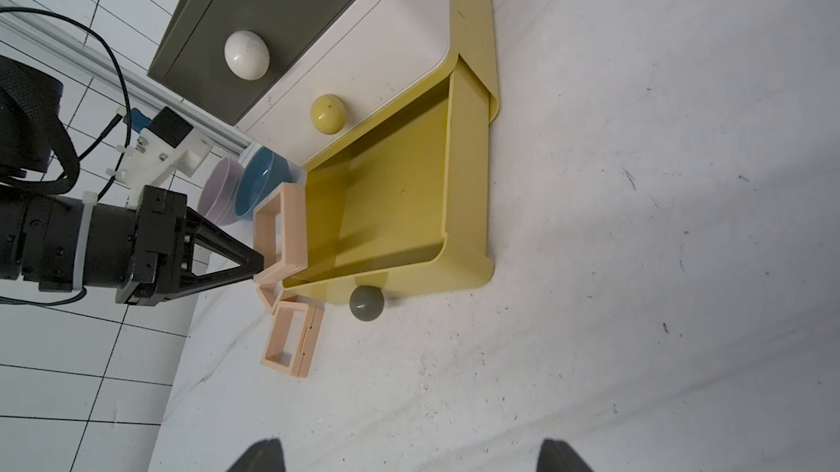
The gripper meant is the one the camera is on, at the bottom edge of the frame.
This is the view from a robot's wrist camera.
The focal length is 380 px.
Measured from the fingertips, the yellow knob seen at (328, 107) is 257 mm away.
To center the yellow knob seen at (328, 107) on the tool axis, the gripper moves 66 mm to the left and 47 mm up.
